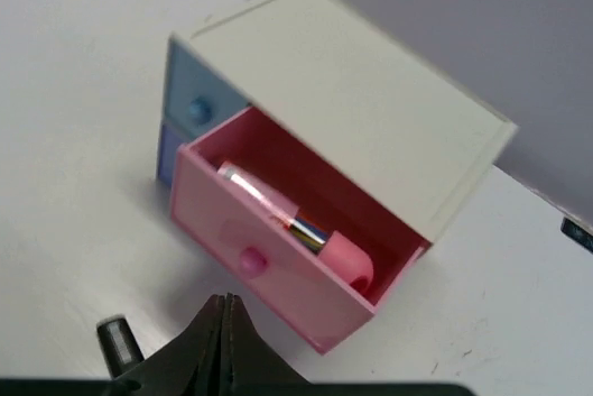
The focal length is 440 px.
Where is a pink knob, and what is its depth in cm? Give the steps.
Pixel: (251, 261)
Opposite edges: (241, 274), (261, 254)
Apparent size = √((261 − 241)² + (274 − 254)²) = 28 px
True size ≈ 1.8 cm
Distance = focal length × true size ÷ apparent size = 440 × 1.8 ÷ 28 = 28.3 cm
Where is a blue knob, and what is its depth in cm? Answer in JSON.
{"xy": [200, 109], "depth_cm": 32.5}
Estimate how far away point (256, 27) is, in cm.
33.4
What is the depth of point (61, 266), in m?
0.372
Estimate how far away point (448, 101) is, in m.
0.348
